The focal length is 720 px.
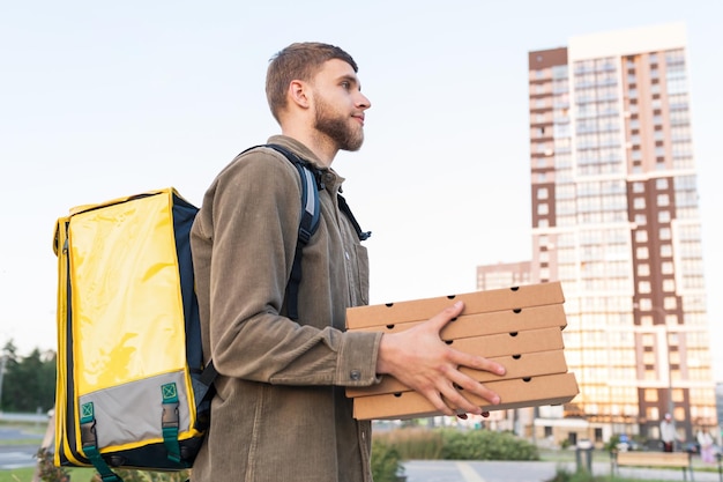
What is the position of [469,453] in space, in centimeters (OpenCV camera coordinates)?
(284, 559, 1898)

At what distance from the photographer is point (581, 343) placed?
258ft

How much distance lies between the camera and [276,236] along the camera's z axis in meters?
1.42

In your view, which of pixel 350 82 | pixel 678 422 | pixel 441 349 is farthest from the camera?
pixel 678 422

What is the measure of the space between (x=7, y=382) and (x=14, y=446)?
1272 inches

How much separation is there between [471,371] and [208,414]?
54 centimetres

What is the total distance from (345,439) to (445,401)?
28 centimetres

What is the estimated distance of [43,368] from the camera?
37812 mm

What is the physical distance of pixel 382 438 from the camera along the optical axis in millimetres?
15602

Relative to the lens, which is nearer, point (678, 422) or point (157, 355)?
point (157, 355)

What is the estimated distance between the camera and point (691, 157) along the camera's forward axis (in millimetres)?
78875

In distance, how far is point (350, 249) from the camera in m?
1.77

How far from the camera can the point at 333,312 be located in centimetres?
157

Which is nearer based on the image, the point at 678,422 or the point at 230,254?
the point at 230,254

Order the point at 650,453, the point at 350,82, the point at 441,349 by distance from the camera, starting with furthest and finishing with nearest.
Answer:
1. the point at 650,453
2. the point at 350,82
3. the point at 441,349

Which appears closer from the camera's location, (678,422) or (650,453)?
(650,453)

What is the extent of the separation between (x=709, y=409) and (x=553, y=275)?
818 inches

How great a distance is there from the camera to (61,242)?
1.69 meters

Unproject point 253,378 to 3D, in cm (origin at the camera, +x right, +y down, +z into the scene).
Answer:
(-21, 26, 137)

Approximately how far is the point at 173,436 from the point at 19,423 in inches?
1089

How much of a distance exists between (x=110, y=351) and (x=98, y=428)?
157mm

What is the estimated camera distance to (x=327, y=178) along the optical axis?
5.62 feet

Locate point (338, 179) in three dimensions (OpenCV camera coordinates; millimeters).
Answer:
(-55, -149, 1762)
